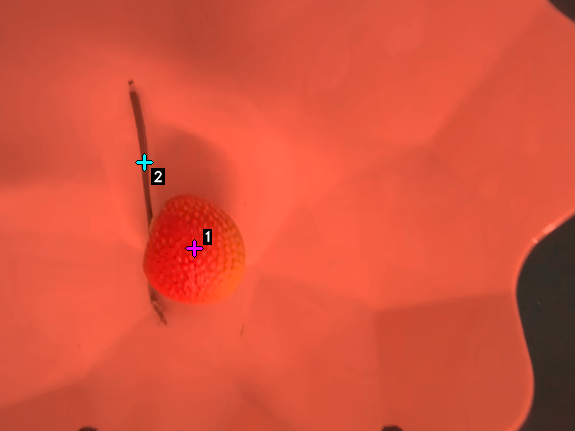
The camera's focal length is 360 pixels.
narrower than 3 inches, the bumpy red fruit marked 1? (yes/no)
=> Yes.
